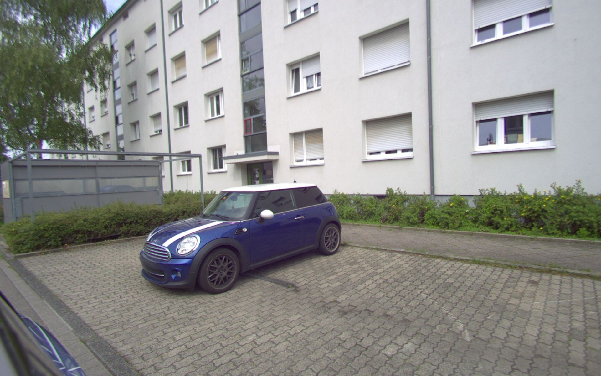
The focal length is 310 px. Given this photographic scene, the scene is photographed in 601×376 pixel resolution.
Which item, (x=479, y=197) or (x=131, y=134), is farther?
(x=131, y=134)

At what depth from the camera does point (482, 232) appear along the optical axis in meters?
6.80

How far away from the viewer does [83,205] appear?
8465 millimetres

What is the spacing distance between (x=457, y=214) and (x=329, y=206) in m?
3.52

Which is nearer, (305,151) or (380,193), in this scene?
(380,193)

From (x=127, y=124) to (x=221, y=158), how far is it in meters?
11.9

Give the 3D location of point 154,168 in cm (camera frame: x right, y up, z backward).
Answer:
(-552, 70, -1219)

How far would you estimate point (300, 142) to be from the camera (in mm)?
12843

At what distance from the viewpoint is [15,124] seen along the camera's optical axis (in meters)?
16.6

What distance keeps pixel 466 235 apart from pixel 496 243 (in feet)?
2.50

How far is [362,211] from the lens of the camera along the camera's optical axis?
9.44 m

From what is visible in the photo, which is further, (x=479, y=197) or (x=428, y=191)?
(x=428, y=191)

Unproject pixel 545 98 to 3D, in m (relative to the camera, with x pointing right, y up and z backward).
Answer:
(6.08, 2.08, -7.60)

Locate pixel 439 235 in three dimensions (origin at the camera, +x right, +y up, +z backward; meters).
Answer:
(3.19, -1.05, -6.95)

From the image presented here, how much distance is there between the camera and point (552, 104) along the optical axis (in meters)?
7.52

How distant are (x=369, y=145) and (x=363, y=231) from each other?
3857mm

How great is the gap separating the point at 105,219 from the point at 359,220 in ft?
22.5

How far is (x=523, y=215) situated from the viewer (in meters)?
7.03

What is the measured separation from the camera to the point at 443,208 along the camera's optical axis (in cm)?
794

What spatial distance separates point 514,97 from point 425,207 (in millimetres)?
3522

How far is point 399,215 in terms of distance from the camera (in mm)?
8616

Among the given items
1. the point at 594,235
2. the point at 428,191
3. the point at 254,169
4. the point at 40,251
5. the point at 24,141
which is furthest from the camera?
the point at 24,141

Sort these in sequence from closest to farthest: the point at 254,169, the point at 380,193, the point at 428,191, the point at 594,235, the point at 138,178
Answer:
the point at 594,235 → the point at 428,191 → the point at 380,193 → the point at 138,178 → the point at 254,169
